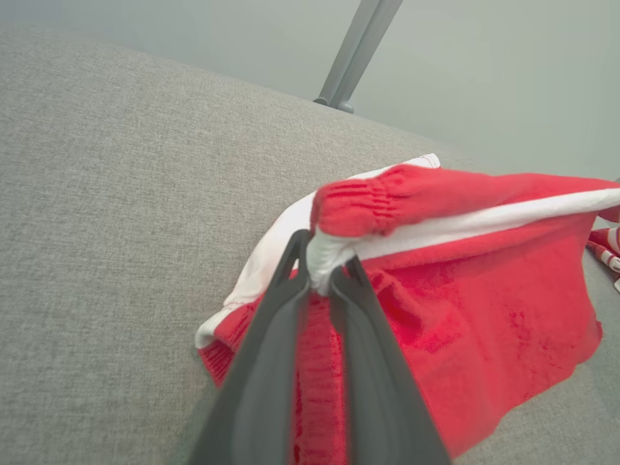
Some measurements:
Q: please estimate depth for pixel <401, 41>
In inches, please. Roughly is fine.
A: Close to 22 inches.
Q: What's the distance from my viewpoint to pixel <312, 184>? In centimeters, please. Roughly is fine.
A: 23 centimeters, roughly.
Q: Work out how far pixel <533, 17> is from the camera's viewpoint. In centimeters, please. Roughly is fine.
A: That's 55 centimeters.
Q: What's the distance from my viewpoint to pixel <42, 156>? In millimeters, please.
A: That's 162 millimeters.
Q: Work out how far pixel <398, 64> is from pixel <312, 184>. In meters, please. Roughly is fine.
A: About 0.50 meters apart.
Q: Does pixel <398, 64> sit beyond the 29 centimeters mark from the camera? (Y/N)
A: Y
